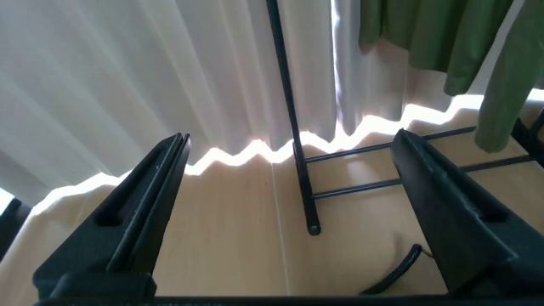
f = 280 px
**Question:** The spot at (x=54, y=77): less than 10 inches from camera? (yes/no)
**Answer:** no

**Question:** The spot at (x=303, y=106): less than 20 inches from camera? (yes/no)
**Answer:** no

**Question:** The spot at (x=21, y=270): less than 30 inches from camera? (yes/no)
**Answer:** no

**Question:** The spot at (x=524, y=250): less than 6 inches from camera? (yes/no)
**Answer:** yes

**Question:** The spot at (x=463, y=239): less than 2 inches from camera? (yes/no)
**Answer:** no

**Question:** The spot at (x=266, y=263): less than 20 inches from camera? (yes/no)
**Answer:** no

